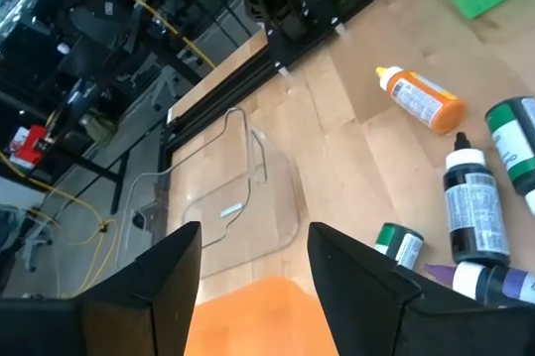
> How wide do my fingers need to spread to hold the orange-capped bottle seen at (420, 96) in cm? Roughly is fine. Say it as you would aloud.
Four centimetres.
